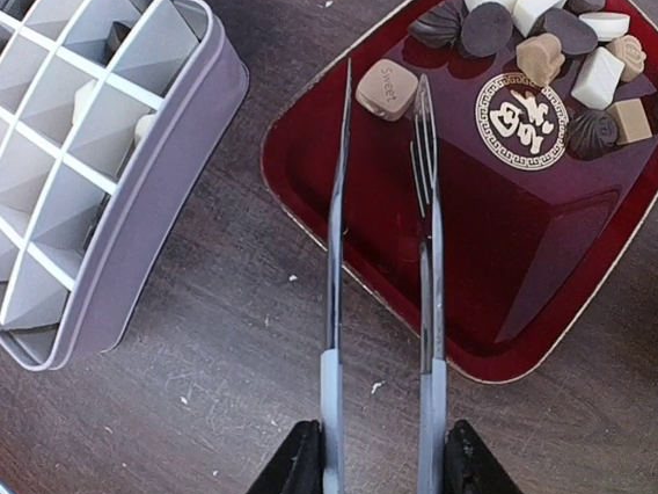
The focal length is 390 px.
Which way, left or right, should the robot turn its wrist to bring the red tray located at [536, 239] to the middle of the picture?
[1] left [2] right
[2] right
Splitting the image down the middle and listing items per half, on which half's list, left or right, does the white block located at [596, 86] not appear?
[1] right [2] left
[2] left
